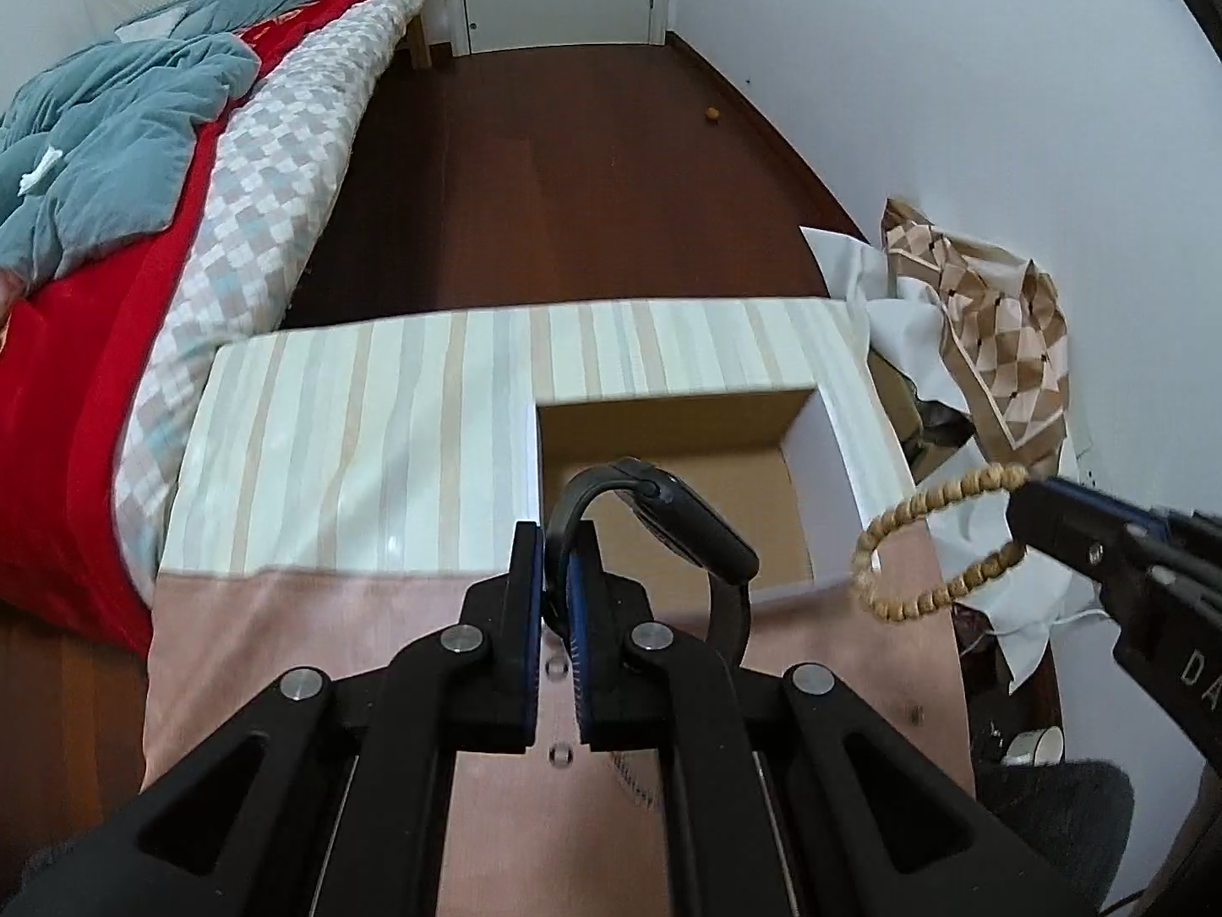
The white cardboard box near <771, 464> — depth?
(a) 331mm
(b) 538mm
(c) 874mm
(a) 331mm
